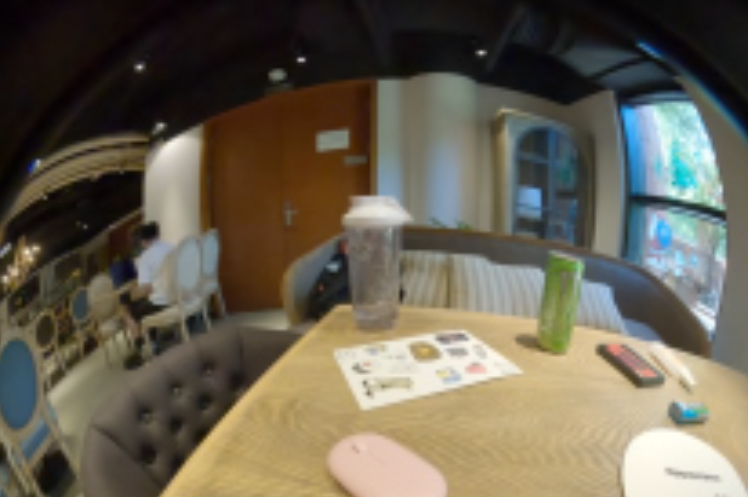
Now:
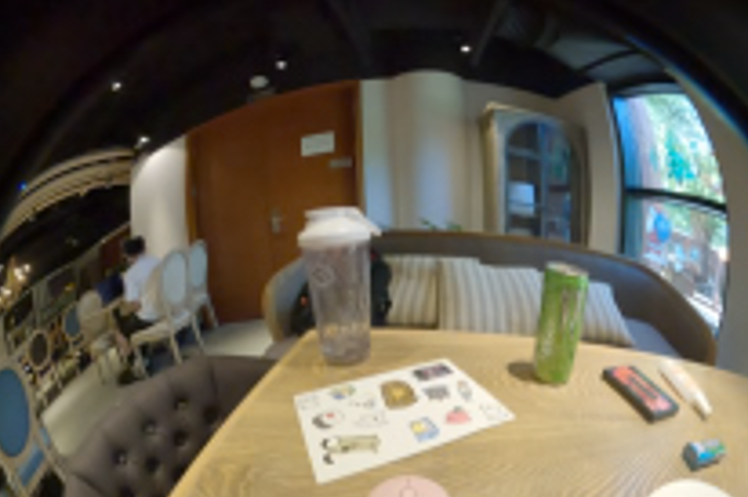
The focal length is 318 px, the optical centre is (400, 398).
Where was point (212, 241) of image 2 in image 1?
[225, 230]
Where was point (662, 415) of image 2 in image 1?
[650, 382]
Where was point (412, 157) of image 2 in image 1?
[424, 158]
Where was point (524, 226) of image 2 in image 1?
[531, 229]
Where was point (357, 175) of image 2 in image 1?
[371, 173]
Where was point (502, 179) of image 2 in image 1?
[512, 182]
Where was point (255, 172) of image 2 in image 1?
[271, 165]
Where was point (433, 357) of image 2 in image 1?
[452, 327]
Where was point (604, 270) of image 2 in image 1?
[605, 272]
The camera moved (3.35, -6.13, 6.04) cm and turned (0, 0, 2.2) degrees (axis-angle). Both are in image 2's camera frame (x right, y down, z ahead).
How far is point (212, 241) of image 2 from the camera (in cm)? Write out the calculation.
In image 1: (225, 230)
Lens distortion: too large to triangulate
Depth by eye ≈ 253.4 cm
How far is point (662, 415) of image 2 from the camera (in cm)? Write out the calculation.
In image 1: (650, 382)
Lens distortion: too large to triangulate
Depth by eye ≈ 30.5 cm
